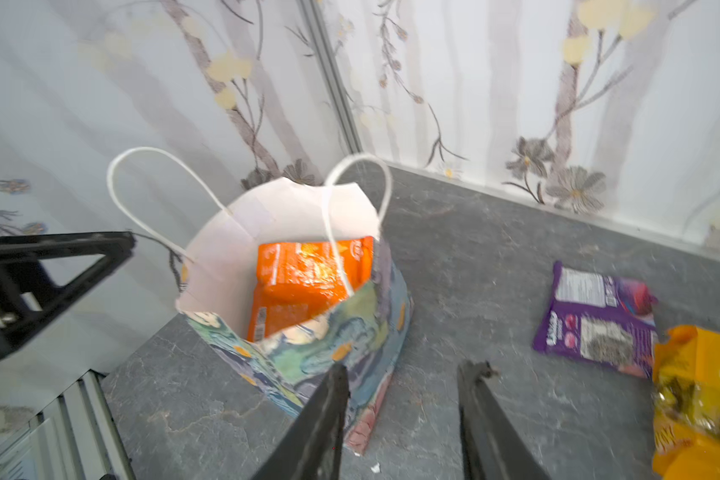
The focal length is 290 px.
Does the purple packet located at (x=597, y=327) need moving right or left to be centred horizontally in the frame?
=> left
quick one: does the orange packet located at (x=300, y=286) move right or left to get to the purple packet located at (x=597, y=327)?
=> right
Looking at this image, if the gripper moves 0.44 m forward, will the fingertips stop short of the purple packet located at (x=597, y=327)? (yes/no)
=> No
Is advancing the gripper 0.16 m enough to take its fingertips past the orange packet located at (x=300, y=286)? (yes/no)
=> No
